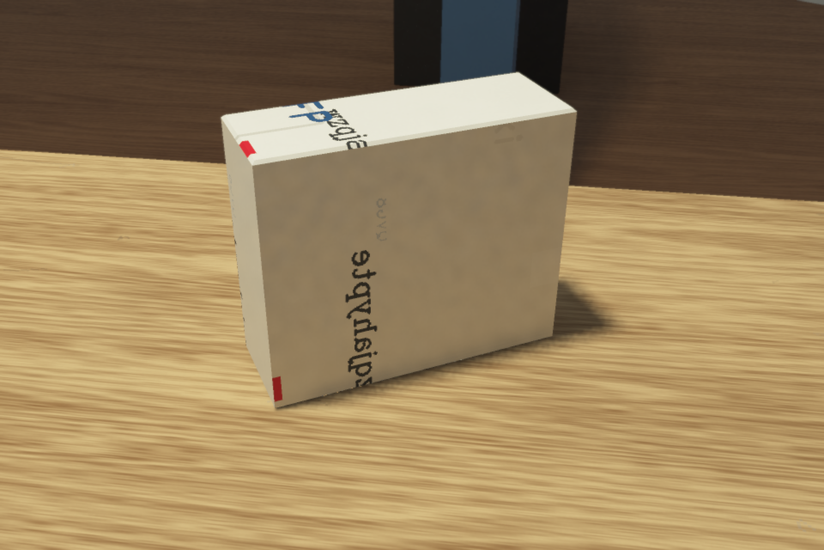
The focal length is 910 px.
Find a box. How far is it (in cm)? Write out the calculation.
Position in the image: (396, 229)
Endpoints: (237, 263), (565, 215)
Size in pixels = √((565 − 237)² + (263 − 215)²) = 331 px
True size ≈ 8.7 cm
Distance from the camera = focal length × true size / size in pixels = 910 × 8.7 / 331 = 23.9 cm
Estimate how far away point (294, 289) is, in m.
0.22
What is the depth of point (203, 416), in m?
0.23
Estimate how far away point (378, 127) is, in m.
0.22
